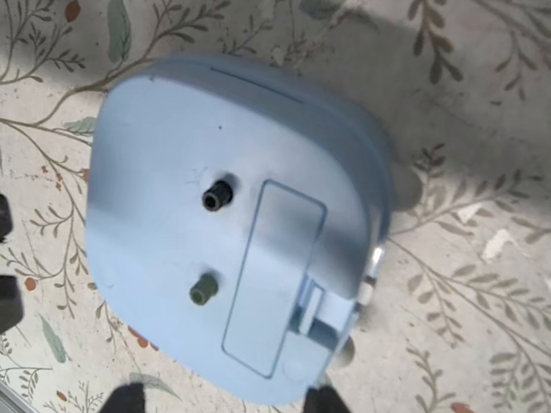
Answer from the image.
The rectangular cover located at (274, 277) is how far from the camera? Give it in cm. The rectangular cover located at (274, 277) sits about 12.5 cm away.
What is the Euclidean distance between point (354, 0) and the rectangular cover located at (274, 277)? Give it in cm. Around 7.8 cm, point to point.
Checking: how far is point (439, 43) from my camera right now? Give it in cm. Maybe 12.6 cm.
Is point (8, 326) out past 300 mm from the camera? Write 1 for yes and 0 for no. 0
